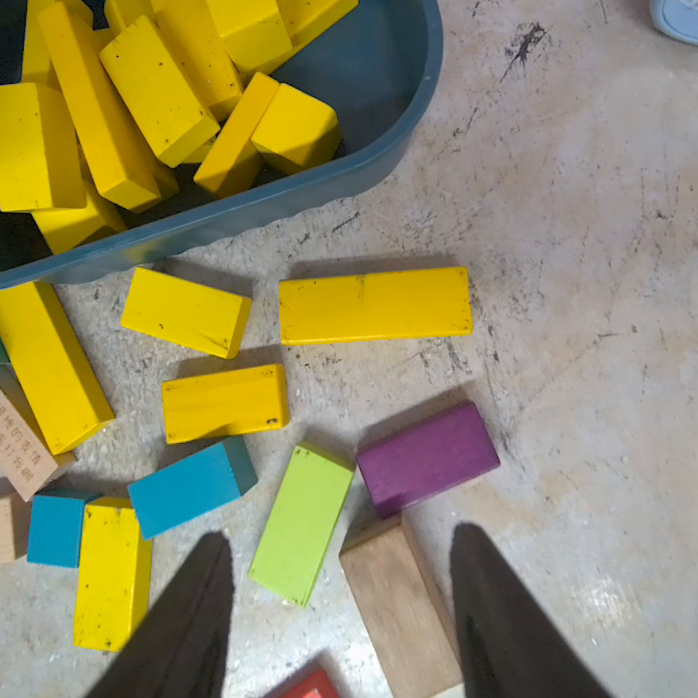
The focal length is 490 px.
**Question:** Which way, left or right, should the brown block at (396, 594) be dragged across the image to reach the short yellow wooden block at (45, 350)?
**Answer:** left

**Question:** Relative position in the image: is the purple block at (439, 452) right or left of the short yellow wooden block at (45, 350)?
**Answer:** right

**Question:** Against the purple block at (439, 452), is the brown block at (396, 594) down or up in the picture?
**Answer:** down

